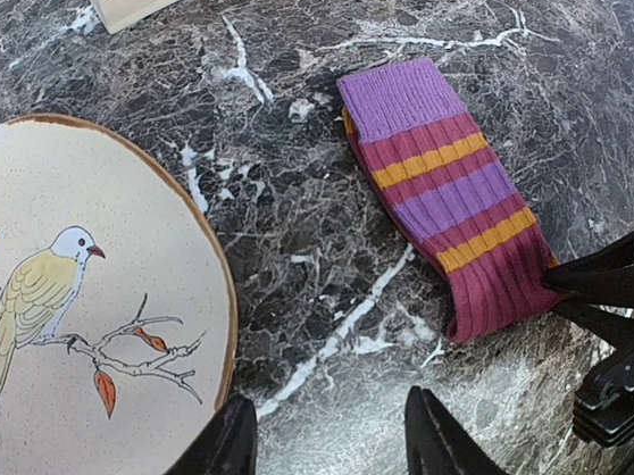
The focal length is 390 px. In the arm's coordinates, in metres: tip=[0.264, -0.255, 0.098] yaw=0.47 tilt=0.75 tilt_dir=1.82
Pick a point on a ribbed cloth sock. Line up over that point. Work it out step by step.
Ribbed cloth sock: pixel (447, 191)
Spot straight below the gripper: (290, 370)
Error right in the picture ~ 0.081 m
Error up in the picture ~ 0.089 m
Picture right, in the arm's axes = (cos(yaw), sin(yaw)) = (cos(0.47), sin(0.47)) = (0.892, 0.453)
Picture up, in the arm's axes = (-sin(yaw), cos(yaw)) = (-0.453, 0.892)
Move = error right * picture right + error up * picture up = 0.081 * (0.892, 0.453) + 0.089 * (-0.453, 0.892) = (0.032, 0.116) m
New position = tip + move = (0.264, -0.255) + (0.032, 0.116) = (0.296, -0.139) m
Distance to move = sqrt(0.032**2 + 0.116**2) = 0.120 m
Lined up before moving (within 0.02 m)? 0.120 >= 0.02, so no
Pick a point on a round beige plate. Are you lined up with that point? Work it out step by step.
Round beige plate: pixel (102, 327)
Spot straight below the gripper: (290, 370)
Error right in the picture ~ -0.088 m
Error up in the picture ~ 0.016 m
Picture right, in the arm's axes = (cos(yaw), sin(yaw)) = (cos(0.47), sin(0.47)) = (0.892, 0.453)
Picture up, in the arm's axes = (-sin(yaw), cos(yaw)) = (-0.453, 0.892)
Move = error right * picture right + error up * picture up = -0.088 * (0.892, 0.453) + 0.016 * (-0.453, 0.892) = (-0.086, -0.026) m
New position = tip + move = (0.264, -0.255) + (-0.086, -0.026) = (0.178, -0.281) m
Distance to move = sqrt((-0.086)**2 + (-0.026)**2) = 0.090 m
Lined up (within 0.02 m)? 0.090 >= 0.02, so no
